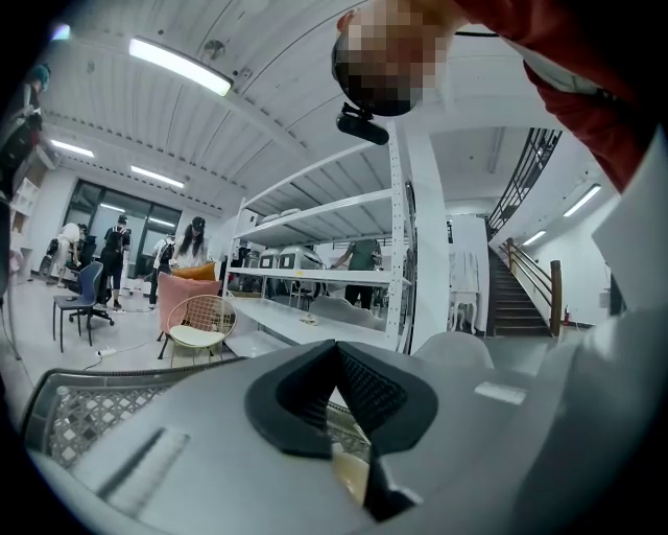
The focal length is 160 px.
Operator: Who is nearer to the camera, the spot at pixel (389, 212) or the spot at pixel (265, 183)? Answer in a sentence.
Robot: Between the spot at pixel (389, 212) and the spot at pixel (265, 183), the one closer to the camera is the spot at pixel (389, 212).
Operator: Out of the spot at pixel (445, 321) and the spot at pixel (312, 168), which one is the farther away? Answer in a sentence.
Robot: Of the spot at pixel (445, 321) and the spot at pixel (312, 168), the one with the larger depth is the spot at pixel (312, 168).
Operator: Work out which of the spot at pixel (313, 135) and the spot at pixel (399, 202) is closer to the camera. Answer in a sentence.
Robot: Of the spot at pixel (313, 135) and the spot at pixel (399, 202), the camera is closer to the spot at pixel (399, 202).
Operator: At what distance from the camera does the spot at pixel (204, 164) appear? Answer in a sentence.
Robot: In this image, the depth of the spot at pixel (204, 164) is roughly 2213 mm.
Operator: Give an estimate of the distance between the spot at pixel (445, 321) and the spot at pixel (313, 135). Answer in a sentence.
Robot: The estimated distance from the spot at pixel (313, 135) to the spot at pixel (445, 321) is 2482 mm.
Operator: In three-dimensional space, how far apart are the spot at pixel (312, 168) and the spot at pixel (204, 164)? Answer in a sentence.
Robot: The direct distance between the spot at pixel (312, 168) and the spot at pixel (204, 164) works out to 2820 mm.
